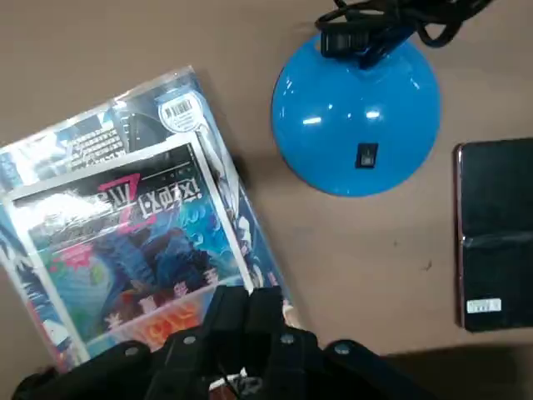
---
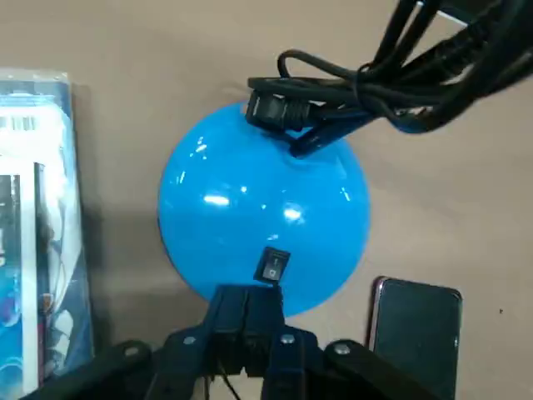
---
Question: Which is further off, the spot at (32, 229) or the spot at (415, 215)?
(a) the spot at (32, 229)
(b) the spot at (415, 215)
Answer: b

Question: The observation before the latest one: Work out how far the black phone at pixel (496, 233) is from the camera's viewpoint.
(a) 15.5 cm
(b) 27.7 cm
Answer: b

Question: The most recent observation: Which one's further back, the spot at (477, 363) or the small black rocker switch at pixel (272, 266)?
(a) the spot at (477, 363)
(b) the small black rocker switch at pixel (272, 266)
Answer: a

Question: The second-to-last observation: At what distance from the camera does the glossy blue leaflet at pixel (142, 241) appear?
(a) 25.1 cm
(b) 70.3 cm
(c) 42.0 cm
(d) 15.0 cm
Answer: a

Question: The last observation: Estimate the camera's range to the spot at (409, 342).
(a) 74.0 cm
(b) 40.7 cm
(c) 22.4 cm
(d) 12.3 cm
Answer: c

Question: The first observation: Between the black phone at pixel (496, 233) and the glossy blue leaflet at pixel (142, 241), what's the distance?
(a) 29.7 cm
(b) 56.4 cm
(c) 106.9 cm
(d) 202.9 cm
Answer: a

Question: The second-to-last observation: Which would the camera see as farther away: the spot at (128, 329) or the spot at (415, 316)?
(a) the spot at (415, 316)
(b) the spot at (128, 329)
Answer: a

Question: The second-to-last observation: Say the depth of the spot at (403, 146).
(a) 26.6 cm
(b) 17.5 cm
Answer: a

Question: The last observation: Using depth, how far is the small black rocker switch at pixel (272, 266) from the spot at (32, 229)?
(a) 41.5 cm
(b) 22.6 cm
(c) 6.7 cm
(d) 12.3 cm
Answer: d

